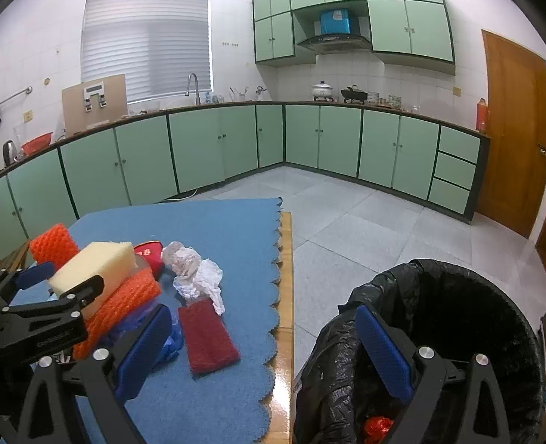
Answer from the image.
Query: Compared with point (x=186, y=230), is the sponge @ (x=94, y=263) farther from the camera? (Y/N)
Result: N
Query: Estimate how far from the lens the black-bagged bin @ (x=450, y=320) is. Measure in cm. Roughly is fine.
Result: 24cm
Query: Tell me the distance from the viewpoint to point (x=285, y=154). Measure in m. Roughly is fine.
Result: 2.69m
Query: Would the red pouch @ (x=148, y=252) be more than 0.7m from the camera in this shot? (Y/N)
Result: N
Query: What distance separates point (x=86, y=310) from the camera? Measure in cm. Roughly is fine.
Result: 15cm
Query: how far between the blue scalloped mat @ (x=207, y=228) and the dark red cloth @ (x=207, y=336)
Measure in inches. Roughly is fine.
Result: 9in
